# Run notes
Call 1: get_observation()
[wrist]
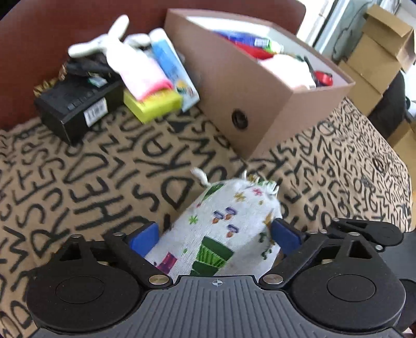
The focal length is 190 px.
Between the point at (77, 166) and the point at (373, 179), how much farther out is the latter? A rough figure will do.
about 15 cm

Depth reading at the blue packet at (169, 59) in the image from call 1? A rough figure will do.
about 23 cm

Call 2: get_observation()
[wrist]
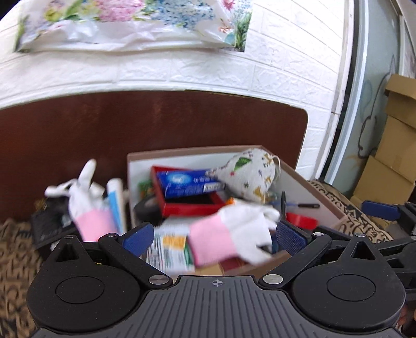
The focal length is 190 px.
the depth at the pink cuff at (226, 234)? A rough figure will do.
about 25 cm

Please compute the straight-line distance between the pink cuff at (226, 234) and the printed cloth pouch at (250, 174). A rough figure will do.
about 11 cm

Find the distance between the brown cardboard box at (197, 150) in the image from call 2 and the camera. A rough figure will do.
about 39 cm

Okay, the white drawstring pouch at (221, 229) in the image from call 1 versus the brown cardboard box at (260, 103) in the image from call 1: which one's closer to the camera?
the white drawstring pouch

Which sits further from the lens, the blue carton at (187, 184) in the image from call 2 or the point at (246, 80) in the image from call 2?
the point at (246, 80) in the image from call 2

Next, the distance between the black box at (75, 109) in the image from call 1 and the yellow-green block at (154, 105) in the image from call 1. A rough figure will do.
about 10 cm

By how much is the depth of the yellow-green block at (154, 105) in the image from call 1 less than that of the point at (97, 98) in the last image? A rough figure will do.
4 cm

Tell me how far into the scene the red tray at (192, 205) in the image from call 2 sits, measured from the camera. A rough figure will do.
about 27 cm

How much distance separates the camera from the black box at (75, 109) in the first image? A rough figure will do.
about 17 cm

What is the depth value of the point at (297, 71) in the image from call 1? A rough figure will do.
about 26 cm

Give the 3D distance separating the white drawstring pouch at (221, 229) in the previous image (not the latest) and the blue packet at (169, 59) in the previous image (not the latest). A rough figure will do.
about 23 cm

